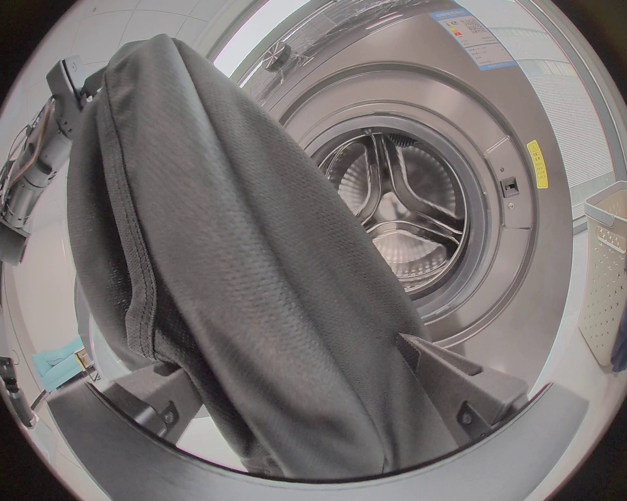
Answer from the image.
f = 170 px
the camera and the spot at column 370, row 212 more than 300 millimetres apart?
Yes

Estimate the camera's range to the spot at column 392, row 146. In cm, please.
Around 40.8 centimetres

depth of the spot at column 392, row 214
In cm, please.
Around 46.5 centimetres

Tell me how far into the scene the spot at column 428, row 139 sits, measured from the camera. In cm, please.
Around 15.1 centimetres

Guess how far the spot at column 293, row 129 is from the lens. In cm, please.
Around 23.8 centimetres

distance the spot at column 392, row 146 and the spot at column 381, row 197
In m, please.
Around 0.151 metres

